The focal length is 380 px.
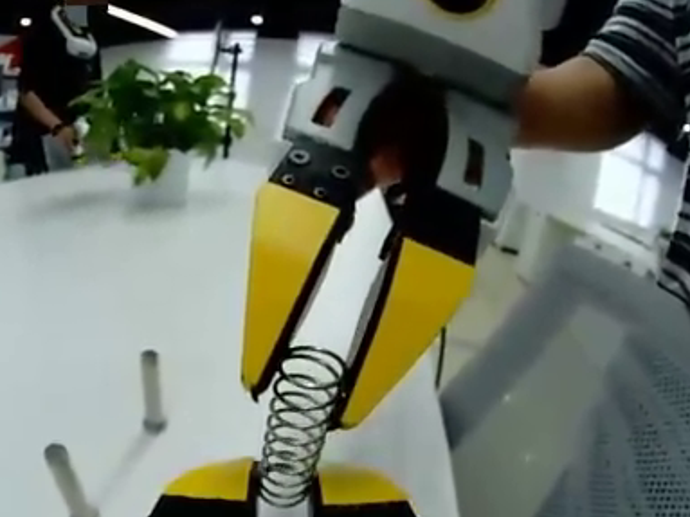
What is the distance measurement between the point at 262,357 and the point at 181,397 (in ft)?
0.683

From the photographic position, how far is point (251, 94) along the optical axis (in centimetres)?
424.3

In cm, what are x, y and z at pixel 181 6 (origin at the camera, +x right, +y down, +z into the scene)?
(-193.1, -327.1, 375.2)

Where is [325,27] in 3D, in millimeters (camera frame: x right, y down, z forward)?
(-147, -2786, 4008)

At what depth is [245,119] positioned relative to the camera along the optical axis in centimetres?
90.6

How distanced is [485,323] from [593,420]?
91.67 inches

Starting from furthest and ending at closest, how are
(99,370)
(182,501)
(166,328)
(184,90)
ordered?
(184,90) → (166,328) → (99,370) → (182,501)

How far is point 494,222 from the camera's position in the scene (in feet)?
0.359

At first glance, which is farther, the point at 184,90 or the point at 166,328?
the point at 184,90

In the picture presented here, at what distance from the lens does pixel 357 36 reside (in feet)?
0.422

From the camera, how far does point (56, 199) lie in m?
0.730

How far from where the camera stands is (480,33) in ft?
0.364

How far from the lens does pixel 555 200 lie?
369.5 centimetres

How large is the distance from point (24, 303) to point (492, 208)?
1.393 feet

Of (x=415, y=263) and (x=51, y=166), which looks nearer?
(x=415, y=263)

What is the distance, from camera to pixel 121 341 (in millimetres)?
286

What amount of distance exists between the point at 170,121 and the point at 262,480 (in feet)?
2.506
